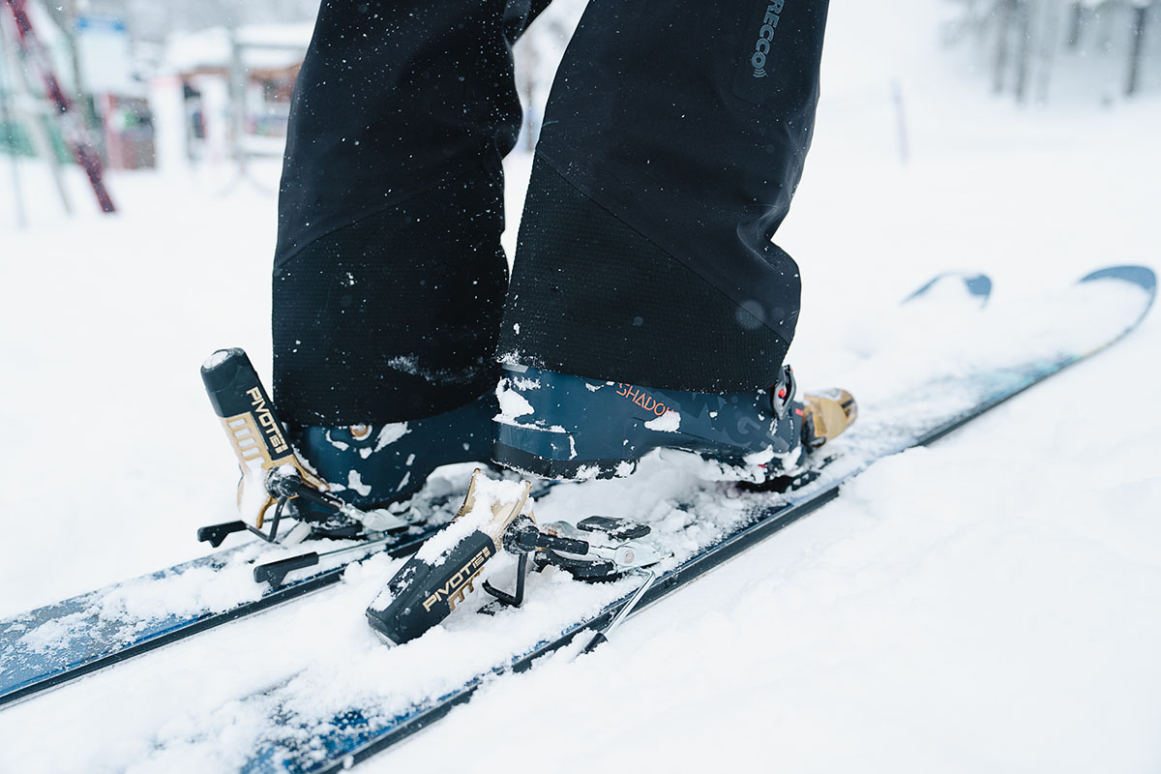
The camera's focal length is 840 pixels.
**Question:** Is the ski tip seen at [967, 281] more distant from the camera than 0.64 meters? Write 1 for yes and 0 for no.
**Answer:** 1

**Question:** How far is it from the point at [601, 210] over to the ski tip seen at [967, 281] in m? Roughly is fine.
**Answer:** 0.82 meters

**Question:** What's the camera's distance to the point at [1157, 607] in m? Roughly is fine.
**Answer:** 0.44 meters

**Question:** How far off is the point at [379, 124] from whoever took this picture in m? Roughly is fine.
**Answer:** 0.57 meters

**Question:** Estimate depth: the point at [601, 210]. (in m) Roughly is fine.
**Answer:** 0.51 meters

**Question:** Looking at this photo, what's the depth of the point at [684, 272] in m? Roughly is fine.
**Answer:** 0.52 meters

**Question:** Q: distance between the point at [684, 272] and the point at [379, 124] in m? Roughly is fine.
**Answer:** 0.24 meters

